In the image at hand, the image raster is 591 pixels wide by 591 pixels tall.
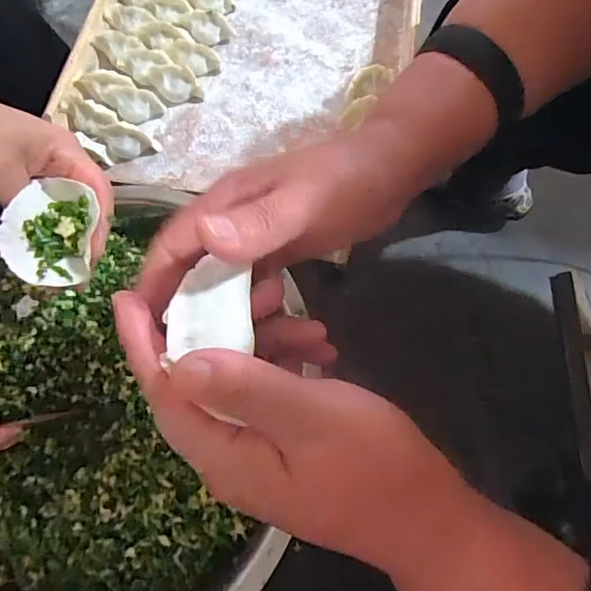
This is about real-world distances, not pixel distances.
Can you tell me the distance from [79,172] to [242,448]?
230 mm

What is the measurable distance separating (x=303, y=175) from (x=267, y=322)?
0.235 ft

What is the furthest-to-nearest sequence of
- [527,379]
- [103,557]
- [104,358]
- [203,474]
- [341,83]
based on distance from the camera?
[527,379] > [341,83] > [104,358] > [103,557] > [203,474]

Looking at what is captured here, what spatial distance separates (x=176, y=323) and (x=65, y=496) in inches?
11.40

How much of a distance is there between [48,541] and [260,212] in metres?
0.342

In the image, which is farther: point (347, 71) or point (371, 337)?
point (371, 337)

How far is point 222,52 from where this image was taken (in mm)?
506

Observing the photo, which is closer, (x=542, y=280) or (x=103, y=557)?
(x=103, y=557)

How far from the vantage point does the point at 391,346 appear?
2.662 feet

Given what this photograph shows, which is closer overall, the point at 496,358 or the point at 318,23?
the point at 318,23

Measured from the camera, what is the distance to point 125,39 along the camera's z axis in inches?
18.87

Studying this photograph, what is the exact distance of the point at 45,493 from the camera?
43.1 centimetres

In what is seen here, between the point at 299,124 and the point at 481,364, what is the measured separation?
1.694ft

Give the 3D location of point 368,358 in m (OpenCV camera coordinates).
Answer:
(0.120, 0.093, 0.806)

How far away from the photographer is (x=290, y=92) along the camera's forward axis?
0.483 meters

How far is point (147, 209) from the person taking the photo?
17.60 inches

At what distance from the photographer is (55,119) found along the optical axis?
1.453 ft

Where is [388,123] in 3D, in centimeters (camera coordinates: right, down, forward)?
(4.8, -9.0, 23.8)

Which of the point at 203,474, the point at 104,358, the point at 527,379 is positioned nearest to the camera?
the point at 203,474

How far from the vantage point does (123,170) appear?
467 mm

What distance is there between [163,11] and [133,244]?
0.266 m

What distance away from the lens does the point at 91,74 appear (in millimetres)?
459

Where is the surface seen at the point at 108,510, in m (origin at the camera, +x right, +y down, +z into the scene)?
(-0.134, 0.149, 0.396)
